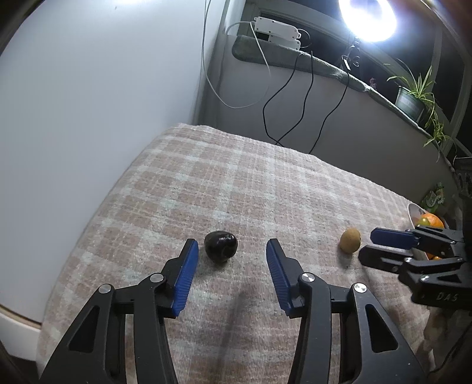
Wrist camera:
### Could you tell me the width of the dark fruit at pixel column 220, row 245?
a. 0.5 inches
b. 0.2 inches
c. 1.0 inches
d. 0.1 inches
c

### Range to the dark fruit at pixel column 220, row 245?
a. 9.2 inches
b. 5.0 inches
b

